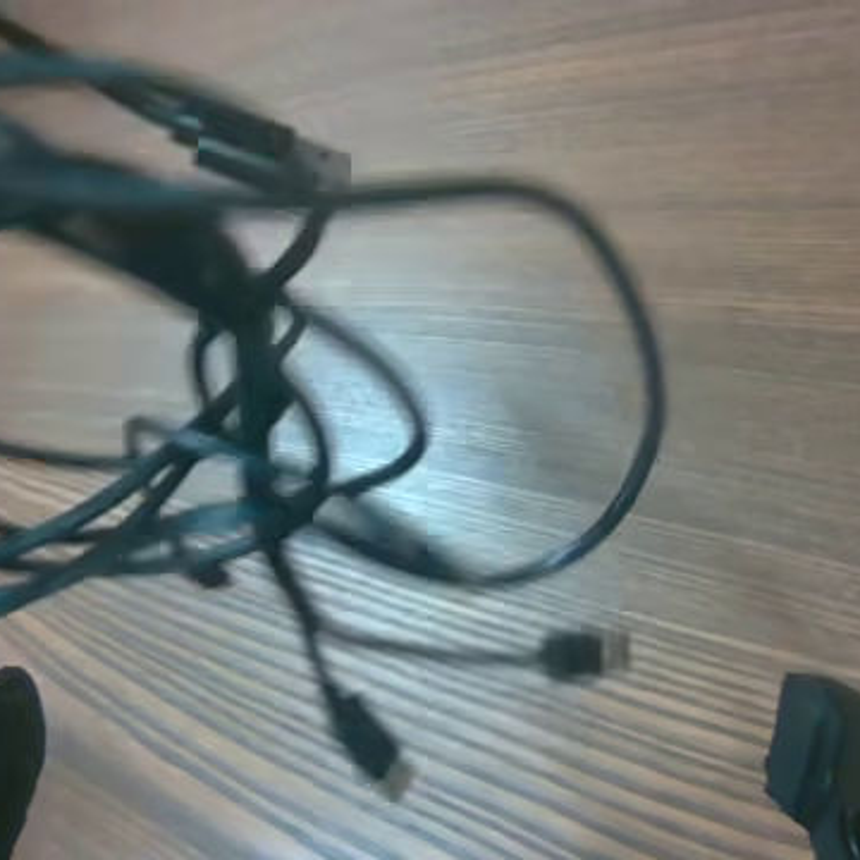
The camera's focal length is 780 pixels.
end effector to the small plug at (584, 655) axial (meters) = 0.155
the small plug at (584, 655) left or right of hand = right
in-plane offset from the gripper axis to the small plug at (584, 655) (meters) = right by 0.060, then down by 0.125
